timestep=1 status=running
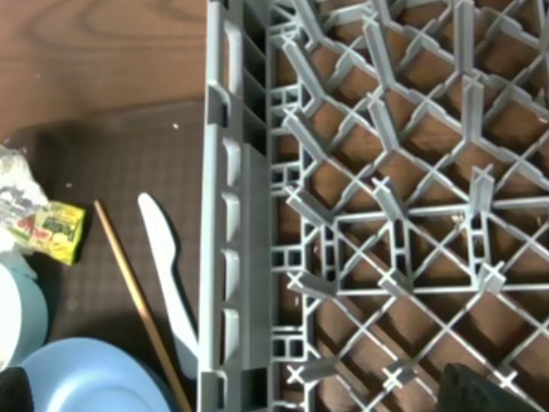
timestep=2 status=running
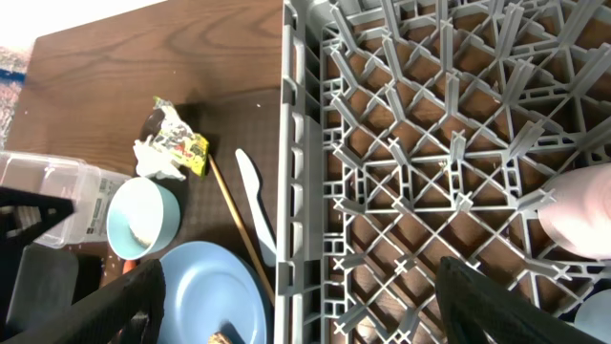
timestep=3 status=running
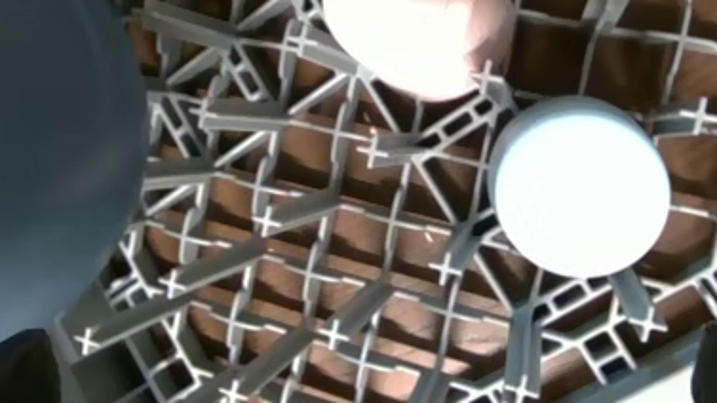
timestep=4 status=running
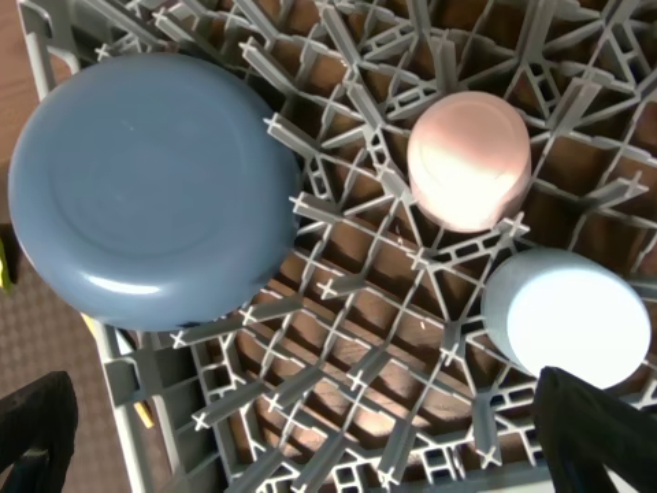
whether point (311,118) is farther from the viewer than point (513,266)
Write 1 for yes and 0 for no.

1

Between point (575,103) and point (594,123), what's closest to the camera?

point (575,103)

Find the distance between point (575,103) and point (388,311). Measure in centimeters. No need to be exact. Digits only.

18

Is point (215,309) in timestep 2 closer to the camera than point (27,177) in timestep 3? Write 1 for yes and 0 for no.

0

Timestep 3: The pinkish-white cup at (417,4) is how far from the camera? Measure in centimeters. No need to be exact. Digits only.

21

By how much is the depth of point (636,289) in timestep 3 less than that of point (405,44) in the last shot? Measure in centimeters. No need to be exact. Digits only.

6

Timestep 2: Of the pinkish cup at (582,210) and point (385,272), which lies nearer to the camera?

pinkish cup at (582,210)

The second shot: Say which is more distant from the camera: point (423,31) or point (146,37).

point (146,37)

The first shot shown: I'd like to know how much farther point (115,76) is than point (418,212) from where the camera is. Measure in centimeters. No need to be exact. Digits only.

15

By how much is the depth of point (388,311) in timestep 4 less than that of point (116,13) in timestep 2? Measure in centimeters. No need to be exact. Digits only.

35

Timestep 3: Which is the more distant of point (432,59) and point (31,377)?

point (432,59)

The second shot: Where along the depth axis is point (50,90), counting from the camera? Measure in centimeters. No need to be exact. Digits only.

73

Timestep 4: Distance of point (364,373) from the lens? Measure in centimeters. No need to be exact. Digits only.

25

